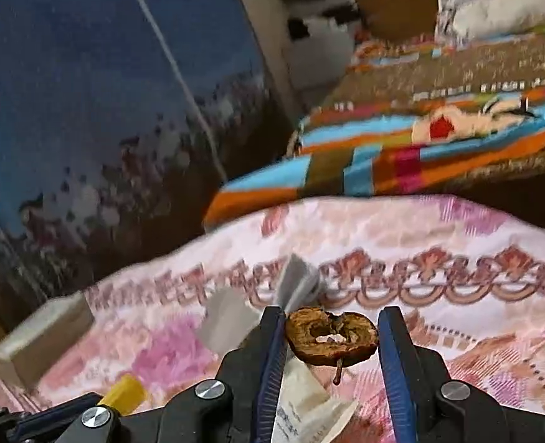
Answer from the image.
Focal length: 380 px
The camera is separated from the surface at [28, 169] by 30 in.
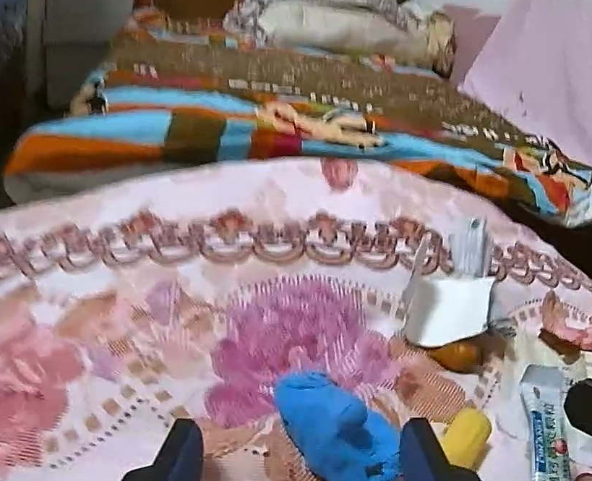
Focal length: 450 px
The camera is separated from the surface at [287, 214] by 9 in.
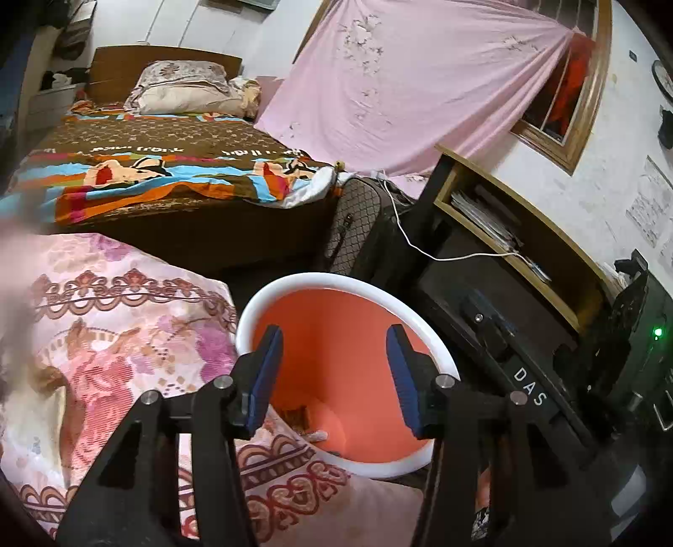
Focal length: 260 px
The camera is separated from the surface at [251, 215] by 25 in.
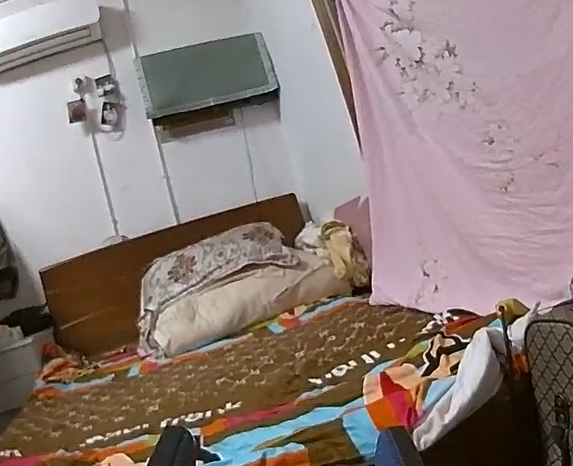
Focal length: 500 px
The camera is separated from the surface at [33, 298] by 94 in.
